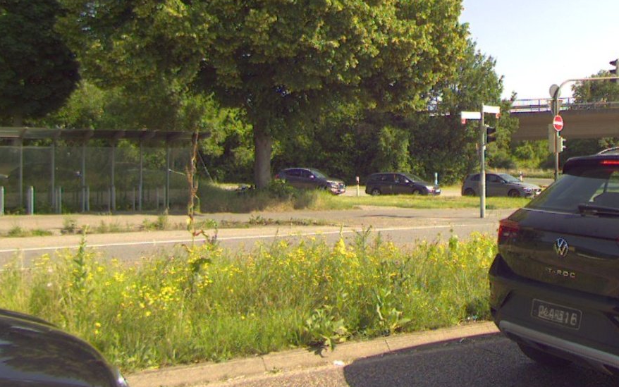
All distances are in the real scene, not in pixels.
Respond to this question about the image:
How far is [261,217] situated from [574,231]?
16.9 m

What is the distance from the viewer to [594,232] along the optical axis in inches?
147

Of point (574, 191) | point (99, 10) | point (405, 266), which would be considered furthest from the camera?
point (99, 10)

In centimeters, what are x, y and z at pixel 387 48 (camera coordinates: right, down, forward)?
(257, -454, 2234)

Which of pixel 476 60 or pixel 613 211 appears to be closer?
pixel 613 211

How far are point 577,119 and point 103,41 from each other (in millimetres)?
48153

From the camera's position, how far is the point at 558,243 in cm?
396

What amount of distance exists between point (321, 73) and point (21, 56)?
1196cm

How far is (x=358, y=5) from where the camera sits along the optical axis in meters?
21.0

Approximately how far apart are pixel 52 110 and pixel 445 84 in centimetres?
2846

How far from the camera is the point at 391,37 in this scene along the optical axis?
72.2 ft

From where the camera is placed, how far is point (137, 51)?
72.8ft

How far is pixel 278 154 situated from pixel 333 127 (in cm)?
539

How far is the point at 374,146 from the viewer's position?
53.0 metres

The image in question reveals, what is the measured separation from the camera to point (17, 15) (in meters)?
27.1

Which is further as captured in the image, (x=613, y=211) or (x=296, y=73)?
(x=296, y=73)

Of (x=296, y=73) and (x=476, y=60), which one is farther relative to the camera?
(x=476, y=60)

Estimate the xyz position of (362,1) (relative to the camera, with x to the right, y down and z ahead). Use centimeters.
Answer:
(164, -563, 2076)

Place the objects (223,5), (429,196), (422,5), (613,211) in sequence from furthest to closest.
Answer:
(429,196)
(422,5)
(223,5)
(613,211)

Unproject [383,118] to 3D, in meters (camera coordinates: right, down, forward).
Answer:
(6.01, -5.80, 54.83)

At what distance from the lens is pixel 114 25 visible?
23439 mm

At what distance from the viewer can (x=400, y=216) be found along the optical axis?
1961 centimetres

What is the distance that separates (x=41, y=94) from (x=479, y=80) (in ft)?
110
